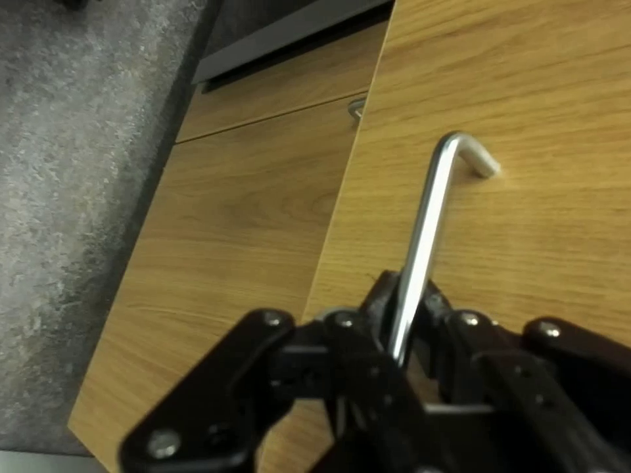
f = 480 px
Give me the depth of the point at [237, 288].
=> 0.48 metres
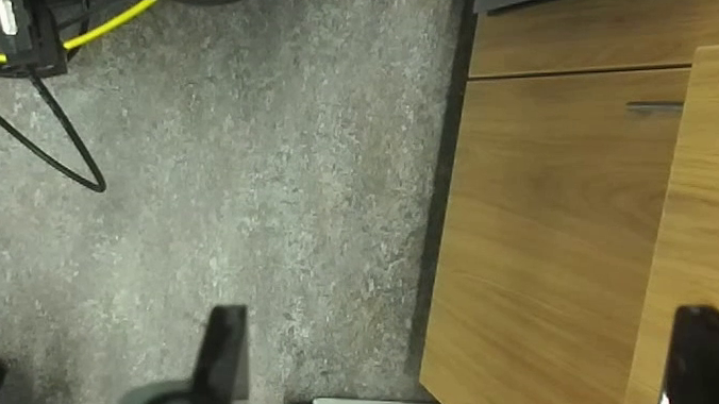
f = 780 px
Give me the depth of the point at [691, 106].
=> 0.56 metres
